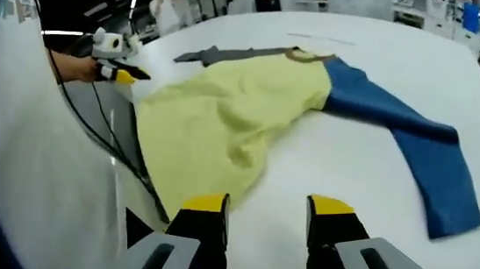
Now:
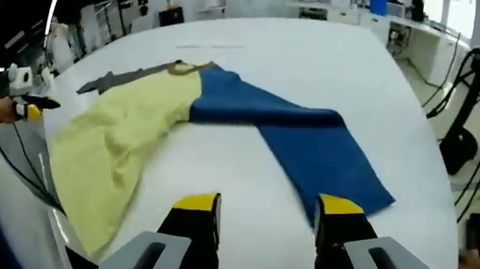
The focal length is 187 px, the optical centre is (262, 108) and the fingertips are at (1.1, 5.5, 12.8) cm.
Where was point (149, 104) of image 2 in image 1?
[274, 85]
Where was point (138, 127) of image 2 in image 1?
[266, 106]
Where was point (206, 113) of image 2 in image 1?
[342, 106]
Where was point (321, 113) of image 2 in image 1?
[445, 129]
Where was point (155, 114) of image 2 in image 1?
[286, 96]
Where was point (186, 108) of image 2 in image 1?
[323, 97]
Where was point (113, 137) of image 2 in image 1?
[234, 111]
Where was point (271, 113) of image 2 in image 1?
[404, 119]
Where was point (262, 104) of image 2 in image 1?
[394, 108]
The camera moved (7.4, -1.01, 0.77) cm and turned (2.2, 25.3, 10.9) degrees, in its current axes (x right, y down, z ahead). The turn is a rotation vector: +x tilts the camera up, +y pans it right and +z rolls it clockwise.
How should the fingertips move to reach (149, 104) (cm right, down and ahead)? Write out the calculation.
In image 1: (274, 85)
Lens distortion: too large to triangulate
Depth by eye ≈ 28.2 cm
Right of the camera ≈ -19.6 cm
Down from the camera ≈ -0.7 cm
From the fingertips = (right, down, depth) - fingertips = (-19.6, -0.7, 28.2) - (1.1, 5.5, 12.8) = (-20.7, -6.2, 15.4) cm
If I closed now, would that point be between the fingertips? no
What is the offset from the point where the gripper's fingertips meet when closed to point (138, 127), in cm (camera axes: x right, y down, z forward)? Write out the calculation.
In image 1: (266, 106)
Lens distortion: too large to triangulate
Depth by eye ≈ 22.1 cm
Right of the camera ≈ -17.6 cm
Down from the camera ≈ 2.6 cm
From the fingertips = (right, down, depth) - fingertips = (-17.6, 2.6, 22.1) - (1.1, 5.5, 12.8) = (-18.7, -2.9, 9.3) cm
If I closed now, would that point be between the fingertips? no
